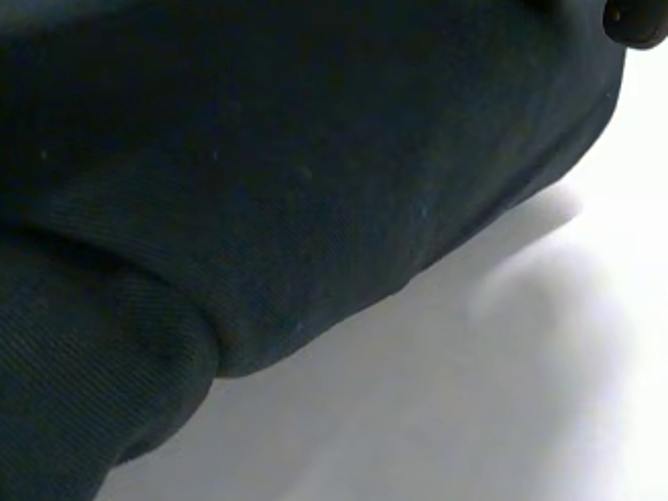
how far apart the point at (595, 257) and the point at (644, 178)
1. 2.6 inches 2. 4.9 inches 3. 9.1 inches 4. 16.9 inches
1.
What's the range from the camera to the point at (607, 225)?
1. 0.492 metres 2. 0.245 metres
2.
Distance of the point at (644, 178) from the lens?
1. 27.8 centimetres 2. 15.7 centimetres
1.
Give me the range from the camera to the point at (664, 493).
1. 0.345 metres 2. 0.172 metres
2.
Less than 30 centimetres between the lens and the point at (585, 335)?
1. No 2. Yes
2.
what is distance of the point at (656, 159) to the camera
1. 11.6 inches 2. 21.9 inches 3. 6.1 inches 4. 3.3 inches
1.
